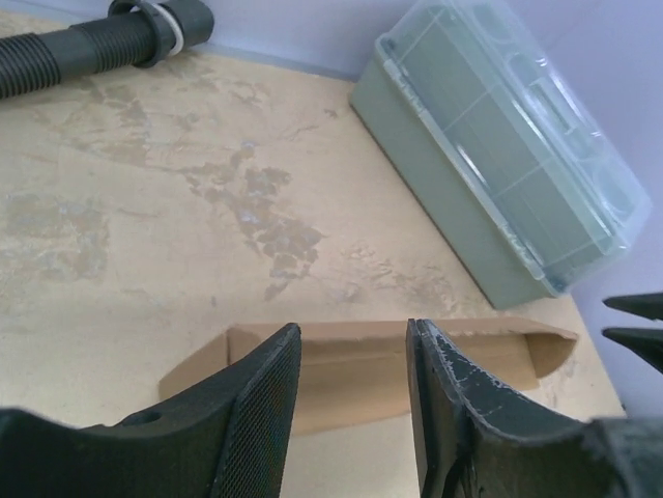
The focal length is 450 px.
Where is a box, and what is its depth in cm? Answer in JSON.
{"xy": [513, 168], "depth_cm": 55.3}
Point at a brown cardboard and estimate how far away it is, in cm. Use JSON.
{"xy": [353, 363], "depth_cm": 28.7}
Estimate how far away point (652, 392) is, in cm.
76.1
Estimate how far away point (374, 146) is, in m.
0.67
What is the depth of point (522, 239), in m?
0.58
